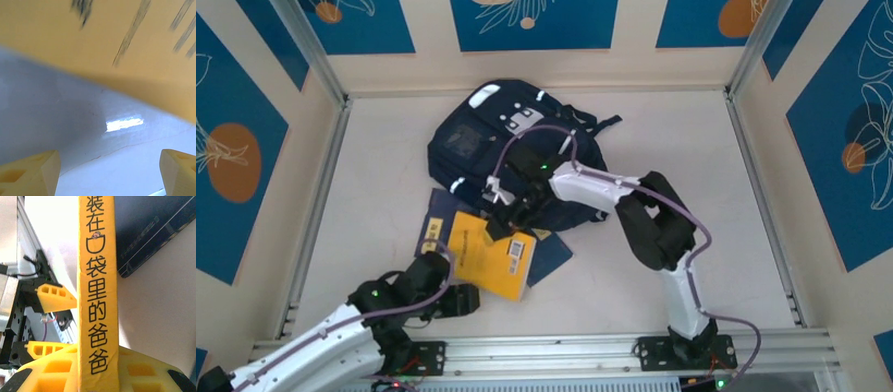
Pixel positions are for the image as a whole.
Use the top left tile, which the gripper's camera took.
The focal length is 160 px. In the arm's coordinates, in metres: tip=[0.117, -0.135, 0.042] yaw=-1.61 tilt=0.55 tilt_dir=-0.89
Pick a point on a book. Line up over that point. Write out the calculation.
Book: pixel (119, 32)
Spot straight below the gripper: (96, 142)
Error right in the image ~ -0.006 m (as if seen from straight overhead; perspective puts the point's pixel right of the landing spot)
Error up in the image ~ 0.063 m
Image right, in the arm's axes = (cos(yaw), sin(yaw)) = (cos(-1.61), sin(-1.61)) = (-0.039, -0.999)
Image up, in the arm's axes = (-sin(yaw), cos(yaw)) = (0.999, -0.039)
Move = error right * image right + error up * image up = -0.006 * (-0.039, -0.999) + 0.063 * (0.999, -0.039) = (0.063, 0.004) m
New position = tip + move = (0.117, -0.135) + (0.063, 0.004) = (0.180, -0.131) m
Length of the move = sqrt(0.063**2 + 0.004**2) = 0.063 m
Lined up before moving (within 0.02 m)? 0.063 >= 0.02, so no
